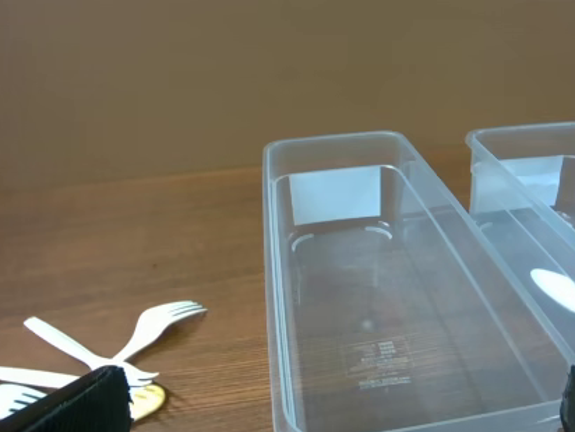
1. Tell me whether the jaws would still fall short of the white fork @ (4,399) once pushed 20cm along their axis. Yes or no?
no
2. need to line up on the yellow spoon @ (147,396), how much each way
13.0cm to the left, 15.4cm down
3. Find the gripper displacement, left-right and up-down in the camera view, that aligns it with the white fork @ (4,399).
22.1cm to the left, 15.4cm down
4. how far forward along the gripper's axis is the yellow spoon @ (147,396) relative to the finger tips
about 14.3cm
